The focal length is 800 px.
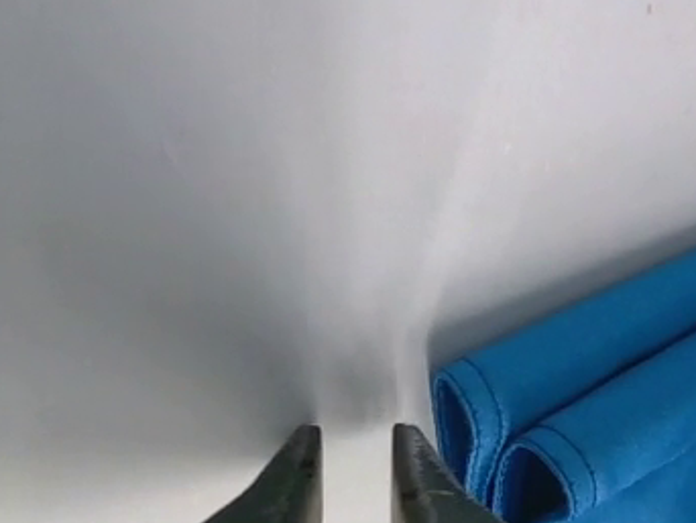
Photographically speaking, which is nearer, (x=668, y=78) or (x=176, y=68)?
(x=176, y=68)

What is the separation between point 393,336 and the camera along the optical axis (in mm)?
144

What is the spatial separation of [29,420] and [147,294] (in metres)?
0.03

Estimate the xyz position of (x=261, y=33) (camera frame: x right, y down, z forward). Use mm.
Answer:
(-11, -30, 107)

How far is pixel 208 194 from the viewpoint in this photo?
116mm

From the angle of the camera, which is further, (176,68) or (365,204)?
(365,204)

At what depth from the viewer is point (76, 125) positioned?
0.10 meters

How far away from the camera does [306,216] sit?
0.12 metres

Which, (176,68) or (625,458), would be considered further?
(625,458)

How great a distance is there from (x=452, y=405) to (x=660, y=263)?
52 mm

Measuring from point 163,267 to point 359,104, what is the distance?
0.04m

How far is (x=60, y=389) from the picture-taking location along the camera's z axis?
12.3 cm

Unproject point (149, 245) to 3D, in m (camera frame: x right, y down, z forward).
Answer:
(-0.029, -0.002, 0.116)

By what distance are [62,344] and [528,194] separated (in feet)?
0.26

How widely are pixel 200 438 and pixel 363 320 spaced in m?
0.04

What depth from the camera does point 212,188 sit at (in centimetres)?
11.5

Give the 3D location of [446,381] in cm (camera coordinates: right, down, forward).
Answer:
(1.8, 2.2, 14.7)

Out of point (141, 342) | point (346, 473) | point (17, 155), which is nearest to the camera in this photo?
point (17, 155)

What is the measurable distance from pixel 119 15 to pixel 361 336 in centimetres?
6.7

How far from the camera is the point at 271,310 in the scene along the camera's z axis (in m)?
0.13

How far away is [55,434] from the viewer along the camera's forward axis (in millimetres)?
127

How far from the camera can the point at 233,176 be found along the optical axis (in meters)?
0.12

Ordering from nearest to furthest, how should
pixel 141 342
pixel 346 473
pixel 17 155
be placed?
1. pixel 17 155
2. pixel 141 342
3. pixel 346 473
